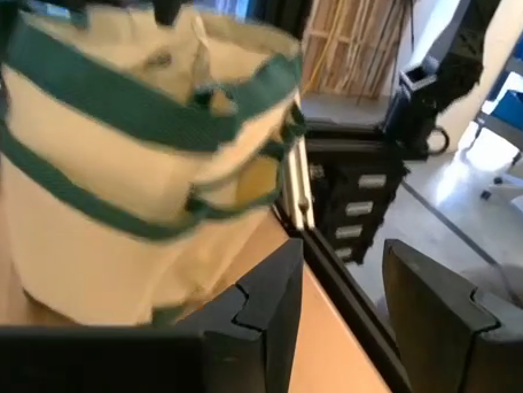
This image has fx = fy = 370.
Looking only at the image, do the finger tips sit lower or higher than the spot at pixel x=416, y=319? higher
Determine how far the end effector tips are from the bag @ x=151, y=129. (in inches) 3.1in
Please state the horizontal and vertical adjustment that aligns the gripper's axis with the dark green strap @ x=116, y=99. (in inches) left by 3.0in and up by 1.6in
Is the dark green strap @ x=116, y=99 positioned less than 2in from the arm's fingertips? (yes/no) no
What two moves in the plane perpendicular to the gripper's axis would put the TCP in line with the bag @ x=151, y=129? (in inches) left by 2.6in and up by 1.2in
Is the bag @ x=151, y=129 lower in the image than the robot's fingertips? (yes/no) no
